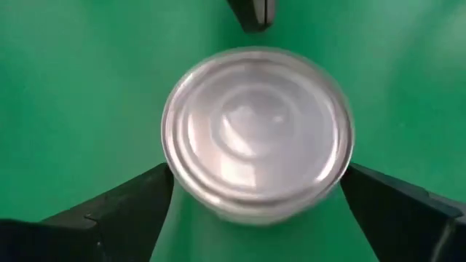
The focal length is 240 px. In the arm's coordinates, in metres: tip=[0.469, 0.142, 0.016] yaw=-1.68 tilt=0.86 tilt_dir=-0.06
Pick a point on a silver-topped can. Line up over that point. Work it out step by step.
Silver-topped can: at (258, 133)
Spot straight below the gripper: (258, 172)
Error right in the picture ≈ 0.000 m
Error up in the picture ≈ 0.012 m
Picture right, in the arm's axes = (cos(yaw), sin(yaw)) = (cos(-1.68), sin(-1.68)) = (-0.109, -0.994)
Picture up, in the arm's axes = (-sin(yaw), cos(yaw)) = (0.994, -0.109)
Move = error right · picture right + error up · picture up = 0.000 · (-0.109, -0.994) + 0.012 · (0.994, -0.109) = (0.012, -0.001) m
Goal = tip + move = (0.469, 0.142) + (0.012, -0.001) = (0.481, 0.141) m
Length of the move = √(0.012² + (-0.001)²) = 0.012 m
Lined up before moving (within 0.02 m)? 0.012 < 0.02, so yes
